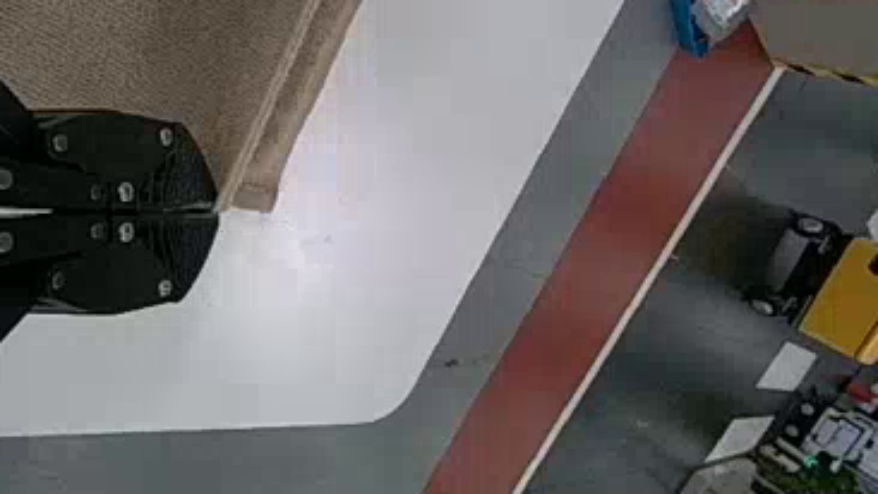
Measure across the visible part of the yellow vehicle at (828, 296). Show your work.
Actual size ~ 69.2 cm
Edges: (810, 334), (858, 238)
Apparent size = sqrt((858 - 810)**2 + (334 - 238)**2) = 107 px
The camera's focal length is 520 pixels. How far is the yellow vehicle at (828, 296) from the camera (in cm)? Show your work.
Depth = focal length * actual size / apparent size = 520 * 69.2 / 107 = 336.3 cm
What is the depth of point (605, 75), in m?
1.753
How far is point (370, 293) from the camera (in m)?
0.388
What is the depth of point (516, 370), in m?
2.276
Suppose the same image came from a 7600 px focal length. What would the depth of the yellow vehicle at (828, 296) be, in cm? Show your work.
Depth = focal length * actual size / apparent size = 7600 * 69.2 / 107 = 4915.1 cm
